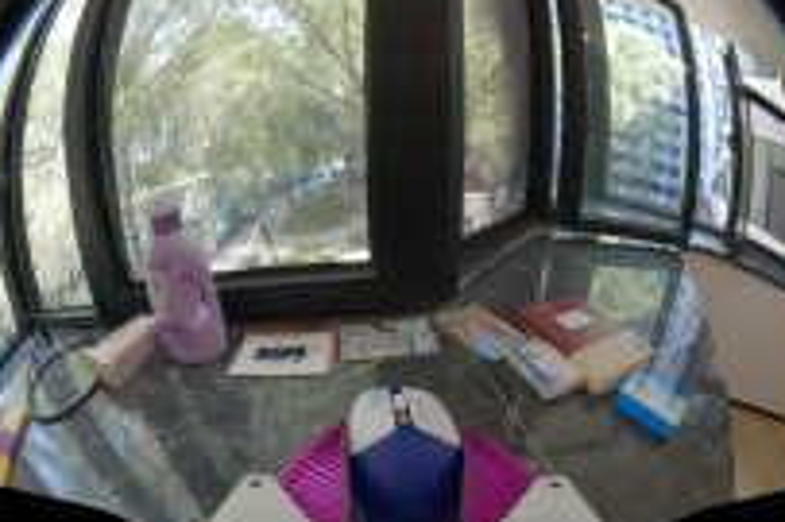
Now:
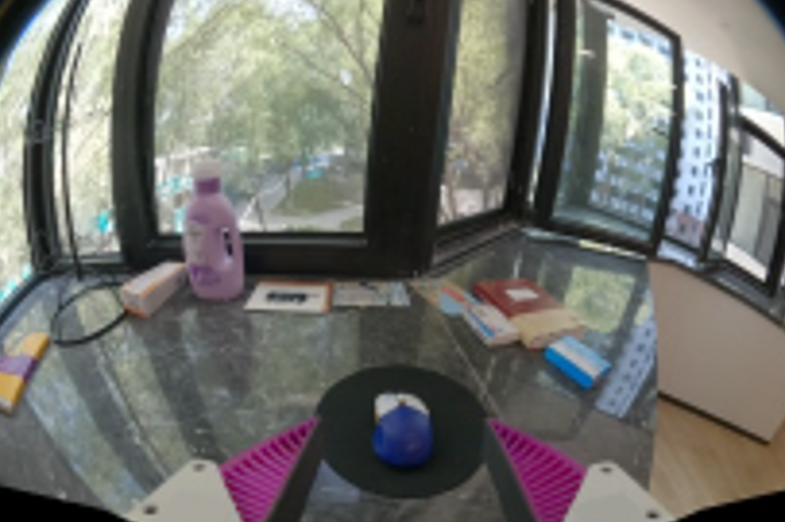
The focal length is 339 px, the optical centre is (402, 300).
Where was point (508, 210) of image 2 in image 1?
[530, 212]
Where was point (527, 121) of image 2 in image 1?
[541, 110]
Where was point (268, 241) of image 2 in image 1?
[251, 282]
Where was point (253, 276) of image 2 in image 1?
[239, 326]
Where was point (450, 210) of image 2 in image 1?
[465, 218]
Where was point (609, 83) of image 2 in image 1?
[621, 61]
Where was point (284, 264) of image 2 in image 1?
[275, 309]
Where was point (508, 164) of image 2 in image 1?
[523, 160]
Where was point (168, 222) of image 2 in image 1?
[139, 266]
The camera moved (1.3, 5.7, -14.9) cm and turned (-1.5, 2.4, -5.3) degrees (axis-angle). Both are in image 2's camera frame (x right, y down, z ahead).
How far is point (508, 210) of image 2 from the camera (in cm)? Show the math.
Same point in image 1: (530, 212)
Lens distortion: too large to triangulate
Estimated depth: about 126.6 cm
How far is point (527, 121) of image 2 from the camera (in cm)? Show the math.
Same point in image 1: (541, 110)
Lens distortion: too large to triangulate
Estimated depth: about 108.4 cm
